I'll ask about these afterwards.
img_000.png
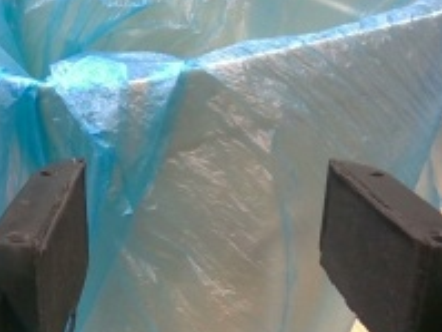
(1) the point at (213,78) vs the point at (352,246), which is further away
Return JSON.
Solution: {"result": "point at (213,78)"}
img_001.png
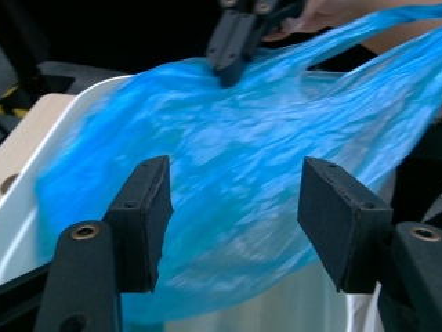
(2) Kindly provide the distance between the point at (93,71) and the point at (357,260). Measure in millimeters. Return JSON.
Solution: {"result_mm": 1860}
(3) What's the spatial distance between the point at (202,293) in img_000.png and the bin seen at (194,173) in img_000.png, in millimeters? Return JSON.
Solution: {"result_mm": 34}
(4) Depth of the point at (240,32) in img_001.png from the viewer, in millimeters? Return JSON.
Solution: {"result_mm": 178}
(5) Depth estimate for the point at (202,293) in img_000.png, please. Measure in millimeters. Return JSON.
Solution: {"result_mm": 133}
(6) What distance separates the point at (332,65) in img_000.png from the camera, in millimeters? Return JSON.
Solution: {"result_mm": 137}
